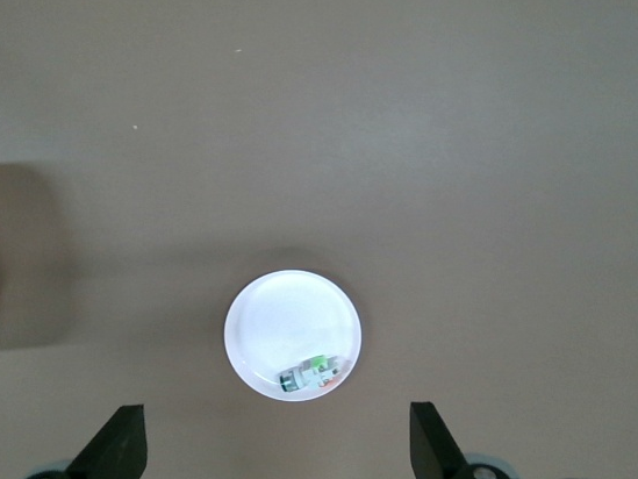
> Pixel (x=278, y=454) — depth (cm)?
64.7 centimeters.
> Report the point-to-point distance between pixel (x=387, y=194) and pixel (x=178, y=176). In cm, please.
27.9 centimeters.
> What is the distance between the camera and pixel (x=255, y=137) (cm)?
59.0 centimeters.
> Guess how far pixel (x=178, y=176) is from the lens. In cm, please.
59.6 centimeters.
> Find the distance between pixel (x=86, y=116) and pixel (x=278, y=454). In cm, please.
54.0 centimeters.
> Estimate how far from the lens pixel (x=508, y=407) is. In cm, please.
63.8 centimeters.
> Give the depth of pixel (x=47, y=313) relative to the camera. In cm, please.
61.9 centimeters.
